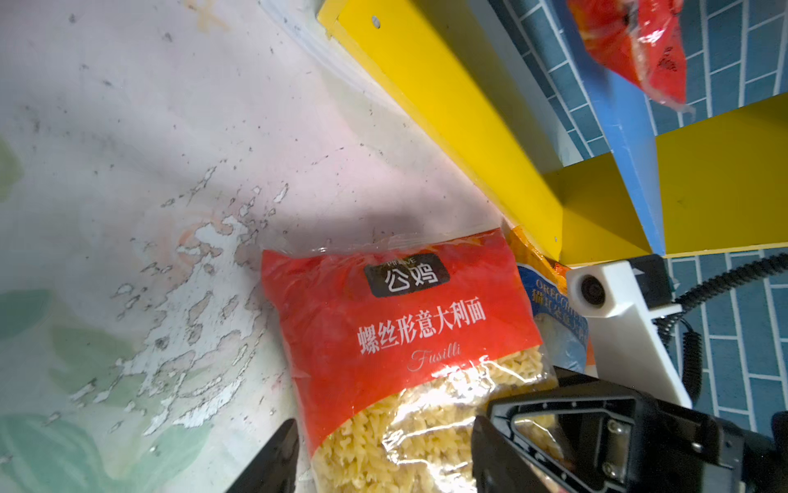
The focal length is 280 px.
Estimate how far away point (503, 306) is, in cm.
17.1
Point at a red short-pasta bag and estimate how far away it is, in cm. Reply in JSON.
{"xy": [411, 334], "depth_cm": 15.1}
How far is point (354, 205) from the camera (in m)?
0.229
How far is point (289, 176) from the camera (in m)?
0.195
